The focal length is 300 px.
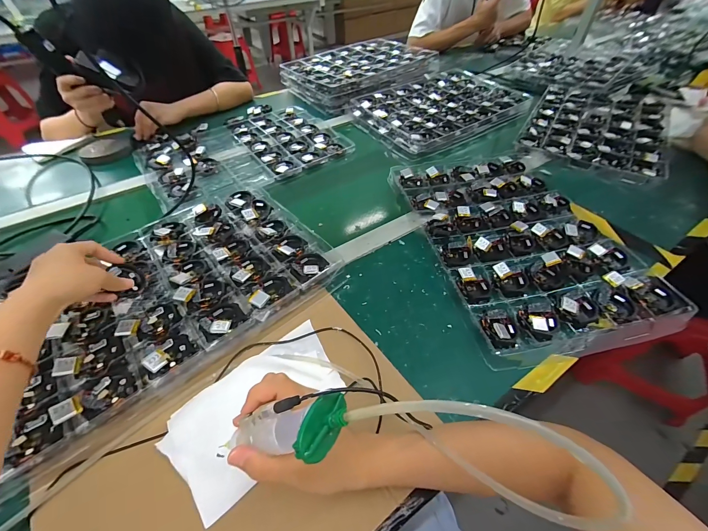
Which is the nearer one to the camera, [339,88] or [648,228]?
[648,228]

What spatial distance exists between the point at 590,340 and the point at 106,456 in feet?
1.885

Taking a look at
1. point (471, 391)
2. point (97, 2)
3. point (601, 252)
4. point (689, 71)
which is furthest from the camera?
point (689, 71)

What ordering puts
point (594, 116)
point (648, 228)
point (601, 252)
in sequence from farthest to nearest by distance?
point (594, 116) → point (648, 228) → point (601, 252)

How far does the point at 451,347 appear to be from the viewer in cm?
39.3

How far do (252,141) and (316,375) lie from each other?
2.057 feet

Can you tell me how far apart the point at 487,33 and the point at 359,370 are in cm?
147.5

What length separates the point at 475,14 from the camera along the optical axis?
1.175 m

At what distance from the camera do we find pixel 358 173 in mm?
688

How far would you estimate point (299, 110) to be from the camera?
857mm

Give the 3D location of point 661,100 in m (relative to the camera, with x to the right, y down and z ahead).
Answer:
(0.816, -0.439, 0.792)

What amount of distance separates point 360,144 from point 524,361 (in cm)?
66.6

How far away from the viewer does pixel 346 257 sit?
50.0 centimetres

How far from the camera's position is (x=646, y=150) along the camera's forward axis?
0.657m

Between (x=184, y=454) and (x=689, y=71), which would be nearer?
(x=184, y=454)

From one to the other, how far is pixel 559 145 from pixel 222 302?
807 millimetres

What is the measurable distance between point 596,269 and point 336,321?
399 millimetres

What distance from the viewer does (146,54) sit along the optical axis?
2.331 feet

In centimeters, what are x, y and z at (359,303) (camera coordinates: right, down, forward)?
(0.7, 5.7, 44.3)

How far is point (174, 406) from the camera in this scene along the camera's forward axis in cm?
34.4

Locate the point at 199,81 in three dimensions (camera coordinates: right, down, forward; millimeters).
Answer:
(-440, -525, 849)

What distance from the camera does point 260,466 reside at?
22.8 centimetres

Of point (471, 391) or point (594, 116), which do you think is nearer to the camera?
point (471, 391)
